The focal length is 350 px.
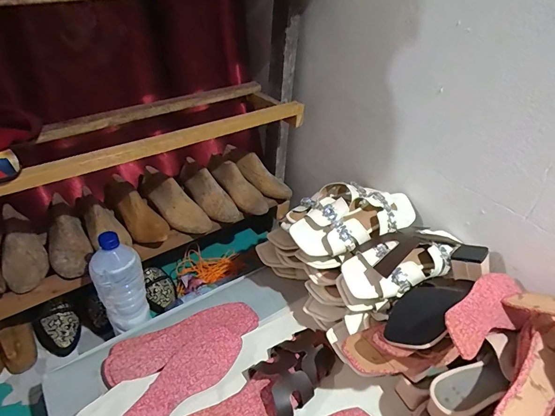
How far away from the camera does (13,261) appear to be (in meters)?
0.665

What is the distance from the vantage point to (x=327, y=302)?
63.6cm

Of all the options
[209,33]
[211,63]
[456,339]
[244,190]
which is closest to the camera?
[456,339]

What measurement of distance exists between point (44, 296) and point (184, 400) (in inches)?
13.15

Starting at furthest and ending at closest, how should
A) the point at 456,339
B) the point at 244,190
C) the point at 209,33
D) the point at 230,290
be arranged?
the point at 209,33 → the point at 244,190 → the point at 230,290 → the point at 456,339

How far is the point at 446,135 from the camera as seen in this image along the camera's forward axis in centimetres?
61.8

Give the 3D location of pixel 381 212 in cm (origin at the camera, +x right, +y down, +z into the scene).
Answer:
(19.5, 0.8, 65.7)

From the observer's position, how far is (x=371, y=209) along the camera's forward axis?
2.213 feet

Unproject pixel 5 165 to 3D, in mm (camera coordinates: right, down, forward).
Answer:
(-386, -61, 496)

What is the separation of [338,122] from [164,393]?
712 mm

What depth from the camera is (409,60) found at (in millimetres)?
639

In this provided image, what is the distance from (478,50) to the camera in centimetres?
54.0

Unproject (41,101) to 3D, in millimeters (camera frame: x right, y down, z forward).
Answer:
(-559, -253, 828)

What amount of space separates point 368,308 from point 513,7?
19.36 inches

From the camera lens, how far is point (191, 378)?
22.26 inches

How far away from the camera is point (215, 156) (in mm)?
987

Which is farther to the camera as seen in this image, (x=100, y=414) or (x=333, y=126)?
(x=333, y=126)

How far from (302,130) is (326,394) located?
25.20 inches

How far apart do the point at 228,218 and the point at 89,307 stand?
1.270 ft

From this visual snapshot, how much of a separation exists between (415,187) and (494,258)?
0.188 metres

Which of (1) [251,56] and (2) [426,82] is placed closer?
(2) [426,82]

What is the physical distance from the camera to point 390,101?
0.703 metres

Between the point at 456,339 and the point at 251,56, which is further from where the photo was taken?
the point at 251,56
